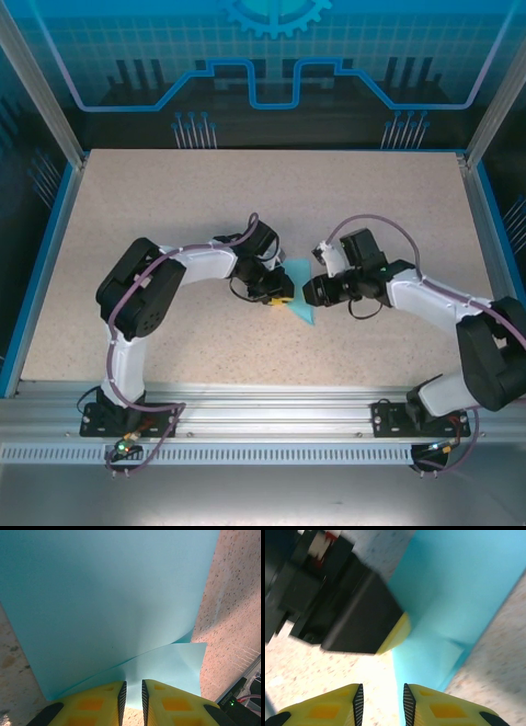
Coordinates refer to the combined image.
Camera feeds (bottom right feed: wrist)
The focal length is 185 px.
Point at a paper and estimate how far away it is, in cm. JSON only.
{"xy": [455, 589], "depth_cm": 14.7}
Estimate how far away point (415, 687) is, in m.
0.082
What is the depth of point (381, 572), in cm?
18.6
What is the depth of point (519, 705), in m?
0.120
